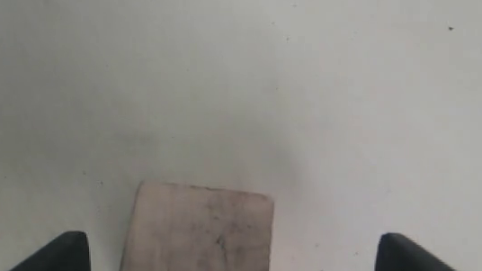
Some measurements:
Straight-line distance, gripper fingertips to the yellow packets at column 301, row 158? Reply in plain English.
I can't find the yellow packets in this picture.
Euclidean distance, fingertips → the smallest cube at column 194, row 265? Reply in plain English.
Looks like 0.010 m.
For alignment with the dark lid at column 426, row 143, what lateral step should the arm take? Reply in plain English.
I'd need a view that shows the dark lid, and this one doesn't.
